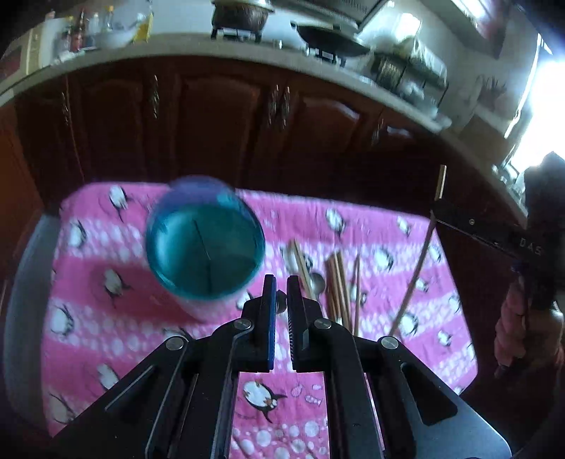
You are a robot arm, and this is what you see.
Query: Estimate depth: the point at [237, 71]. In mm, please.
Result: Somewhere near 527 millimeters.
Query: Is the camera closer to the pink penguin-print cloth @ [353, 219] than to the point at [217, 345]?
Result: no
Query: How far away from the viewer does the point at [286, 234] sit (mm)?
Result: I'd estimate 370 millimeters.
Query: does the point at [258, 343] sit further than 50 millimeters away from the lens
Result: yes
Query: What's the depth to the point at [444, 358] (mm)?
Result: It's roughly 289 millimeters from the lens.
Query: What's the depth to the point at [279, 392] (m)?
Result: The camera is 0.217 meters from the point at [279, 392].
